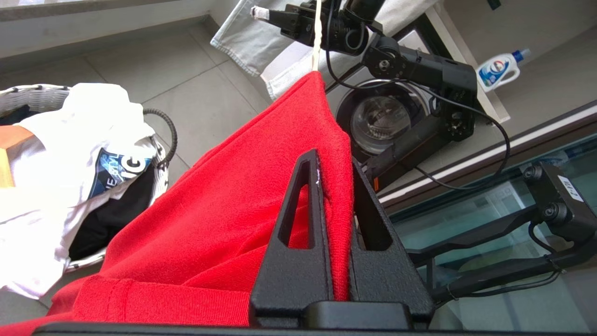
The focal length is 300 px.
Where in the image do you see the washing machine, and how far from the camera (in feet)?
Answer:
(379, 121), 5.5 ft
Along the viewing direction, how far away is the detergent bottle?
Answer:
4.9 ft
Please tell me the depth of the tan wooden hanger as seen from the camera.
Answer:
I can't spot any tan wooden hanger.
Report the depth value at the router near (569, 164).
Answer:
I can't answer that: there isn't a router in the photo.
Say the depth of pixel (488, 183).
Answer:
5.1 ft
